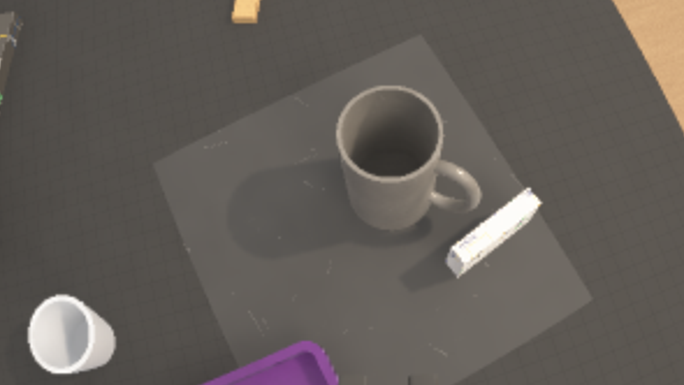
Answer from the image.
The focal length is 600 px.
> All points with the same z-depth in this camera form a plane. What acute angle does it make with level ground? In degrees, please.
20
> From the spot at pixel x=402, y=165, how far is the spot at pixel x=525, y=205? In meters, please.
0.115
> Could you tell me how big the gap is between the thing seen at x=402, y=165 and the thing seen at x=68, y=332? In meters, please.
0.223
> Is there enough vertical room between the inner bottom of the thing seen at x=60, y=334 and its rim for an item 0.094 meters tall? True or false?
False.
